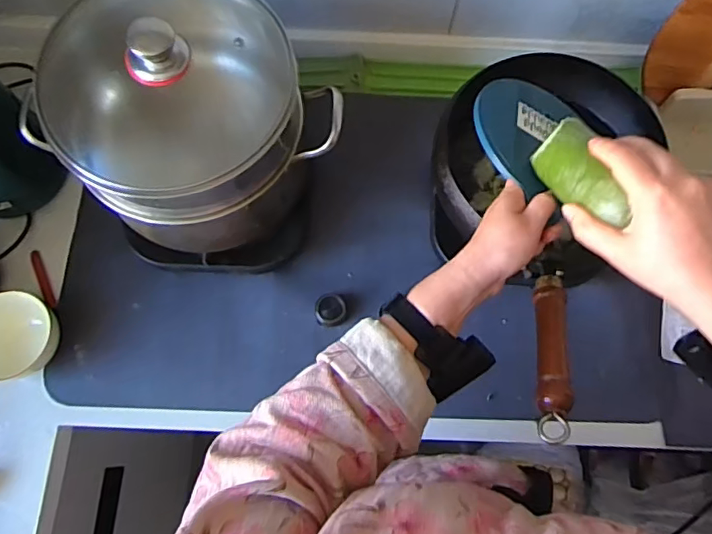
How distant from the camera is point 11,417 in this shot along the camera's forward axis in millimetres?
681

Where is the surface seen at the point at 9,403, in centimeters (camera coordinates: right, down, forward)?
(-43.9, 17.2, 68.5)

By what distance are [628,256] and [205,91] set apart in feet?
1.522

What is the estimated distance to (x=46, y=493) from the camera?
0.661 m

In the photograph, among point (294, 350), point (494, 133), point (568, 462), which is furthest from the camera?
point (568, 462)

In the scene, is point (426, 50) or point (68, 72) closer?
point (68, 72)

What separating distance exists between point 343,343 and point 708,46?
0.695 metres

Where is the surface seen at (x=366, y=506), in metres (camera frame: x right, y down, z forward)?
(0.007, 0.157, 0.353)

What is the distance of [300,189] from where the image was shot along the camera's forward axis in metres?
0.680

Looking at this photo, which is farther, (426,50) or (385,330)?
(426,50)

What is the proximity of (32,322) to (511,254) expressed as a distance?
0.573 metres

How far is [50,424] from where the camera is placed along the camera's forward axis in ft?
2.254

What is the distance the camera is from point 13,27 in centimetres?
83.5

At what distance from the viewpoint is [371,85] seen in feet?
2.865

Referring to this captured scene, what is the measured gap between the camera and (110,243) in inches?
30.62

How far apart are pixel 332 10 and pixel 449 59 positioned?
8.60 inches

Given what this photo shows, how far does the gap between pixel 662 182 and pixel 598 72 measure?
35.1cm

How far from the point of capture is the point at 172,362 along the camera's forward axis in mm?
724

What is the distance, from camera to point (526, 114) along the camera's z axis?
56.6 cm

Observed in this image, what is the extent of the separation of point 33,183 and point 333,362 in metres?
0.578

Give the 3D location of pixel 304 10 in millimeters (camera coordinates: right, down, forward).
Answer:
(-75, -372, 778)

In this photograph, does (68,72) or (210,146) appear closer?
(68,72)

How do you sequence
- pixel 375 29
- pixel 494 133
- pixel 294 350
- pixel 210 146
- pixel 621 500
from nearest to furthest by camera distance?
pixel 494 133
pixel 210 146
pixel 294 350
pixel 375 29
pixel 621 500
